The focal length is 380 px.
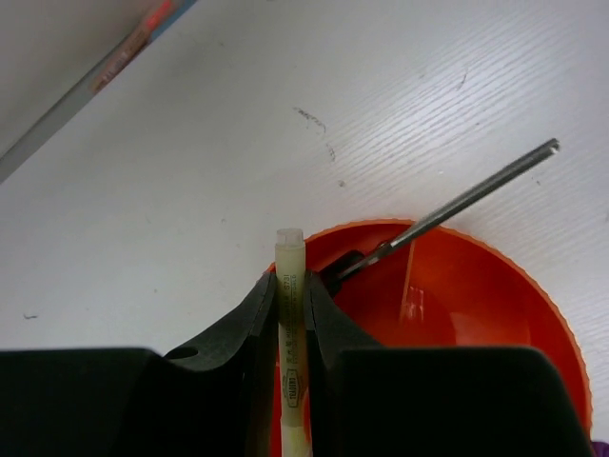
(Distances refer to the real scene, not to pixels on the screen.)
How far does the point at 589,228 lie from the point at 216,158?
247 millimetres

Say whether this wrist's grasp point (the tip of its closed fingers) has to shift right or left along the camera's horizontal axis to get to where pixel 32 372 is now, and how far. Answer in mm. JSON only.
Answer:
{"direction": "left", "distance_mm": 19}

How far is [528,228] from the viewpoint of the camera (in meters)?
0.226

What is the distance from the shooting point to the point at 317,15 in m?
0.251

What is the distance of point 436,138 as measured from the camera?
23.6 centimetres

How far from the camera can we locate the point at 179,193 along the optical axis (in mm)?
294

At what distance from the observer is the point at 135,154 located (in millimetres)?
303

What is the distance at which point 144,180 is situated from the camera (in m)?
0.302

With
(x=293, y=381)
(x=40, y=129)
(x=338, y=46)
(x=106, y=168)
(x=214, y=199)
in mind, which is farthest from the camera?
(x=40, y=129)

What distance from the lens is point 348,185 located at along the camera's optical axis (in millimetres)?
255

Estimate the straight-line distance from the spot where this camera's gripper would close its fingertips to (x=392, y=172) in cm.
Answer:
12.8

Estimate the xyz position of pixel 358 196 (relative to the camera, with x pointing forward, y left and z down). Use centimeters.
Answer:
(25.4, -3.5, -2.3)

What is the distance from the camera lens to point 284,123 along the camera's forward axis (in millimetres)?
264

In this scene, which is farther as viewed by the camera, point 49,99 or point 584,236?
point 49,99

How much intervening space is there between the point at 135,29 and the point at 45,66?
0.076 meters

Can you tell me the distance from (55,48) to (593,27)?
36.3 centimetres

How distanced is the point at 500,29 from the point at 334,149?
12.1cm

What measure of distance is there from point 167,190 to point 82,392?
284 millimetres

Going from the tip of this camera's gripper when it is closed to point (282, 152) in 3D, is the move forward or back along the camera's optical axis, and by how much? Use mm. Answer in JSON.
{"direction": "forward", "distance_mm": 117}

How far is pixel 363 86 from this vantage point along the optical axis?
0.807ft

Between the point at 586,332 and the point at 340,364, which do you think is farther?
the point at 586,332

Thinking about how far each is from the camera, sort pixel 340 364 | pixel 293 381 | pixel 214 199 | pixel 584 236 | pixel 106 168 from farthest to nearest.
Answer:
pixel 106 168 → pixel 214 199 → pixel 584 236 → pixel 293 381 → pixel 340 364

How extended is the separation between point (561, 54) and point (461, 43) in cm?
5.5

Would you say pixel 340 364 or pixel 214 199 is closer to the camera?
pixel 340 364

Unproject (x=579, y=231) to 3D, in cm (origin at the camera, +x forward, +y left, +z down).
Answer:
(21.8, -16.0, 0.0)

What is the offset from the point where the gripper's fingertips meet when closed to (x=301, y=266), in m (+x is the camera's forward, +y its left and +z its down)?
(-0.017, -0.003, -0.007)

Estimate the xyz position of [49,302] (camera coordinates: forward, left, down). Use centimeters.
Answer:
(34.5, 23.9, 6.6)
